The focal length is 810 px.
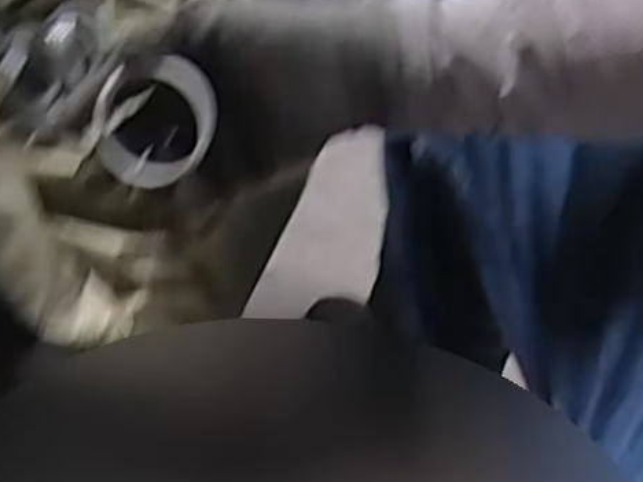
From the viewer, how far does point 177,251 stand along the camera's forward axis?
2.045 feet

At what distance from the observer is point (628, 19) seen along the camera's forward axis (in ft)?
1.332

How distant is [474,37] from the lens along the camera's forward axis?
41.8 centimetres

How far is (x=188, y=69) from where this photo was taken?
0.401m

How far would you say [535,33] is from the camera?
41.2cm

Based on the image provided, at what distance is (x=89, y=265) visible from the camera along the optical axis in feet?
1.973

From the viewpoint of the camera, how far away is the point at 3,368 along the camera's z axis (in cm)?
83.2

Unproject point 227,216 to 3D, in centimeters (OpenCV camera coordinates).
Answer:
(-7.5, -1.9, 63.0)

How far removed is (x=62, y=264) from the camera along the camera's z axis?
1.949 ft

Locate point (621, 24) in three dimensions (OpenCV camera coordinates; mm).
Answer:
(138, -102, 405)

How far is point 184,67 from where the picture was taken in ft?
1.317
